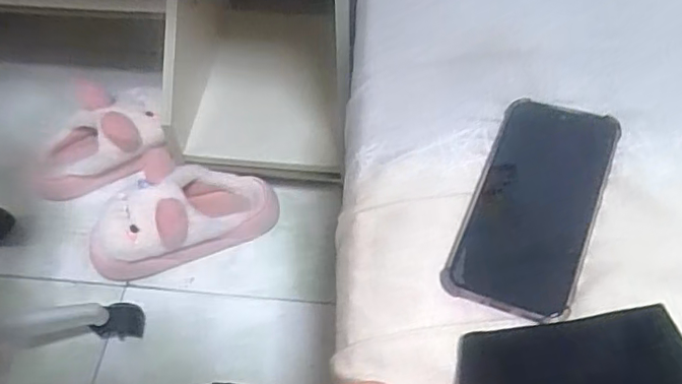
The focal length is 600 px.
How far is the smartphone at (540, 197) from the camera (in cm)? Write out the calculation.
Opposite edges: (559, 106), (497, 310)
Real span across the view ≈ 14.2 cm
Span in the image = sqrt((559 - 497)^2 + (310 - 106)^2) = 213 px
Depth = focal length * real span / span in the image = 600 * 14.2 / 213 = 40.0 cm
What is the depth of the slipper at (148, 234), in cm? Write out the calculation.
Opposite edges: (90, 255), (273, 189)
Real span across the view ≈ 28.8 cm
Span in the image = sqrt((273 - 90)^2 + (255 - 189)^2) = 195 px
Depth = focal length * real span / span in the image = 600 * 28.8 / 195 = 88.6 cm
